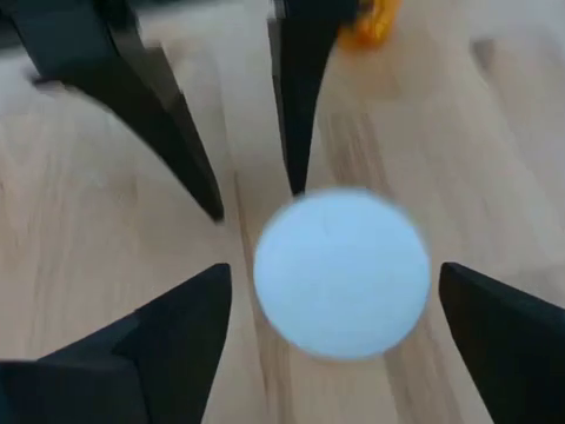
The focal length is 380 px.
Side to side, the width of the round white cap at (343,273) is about 4.4 centimeters.
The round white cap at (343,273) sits 9.3 centimeters from the camera.
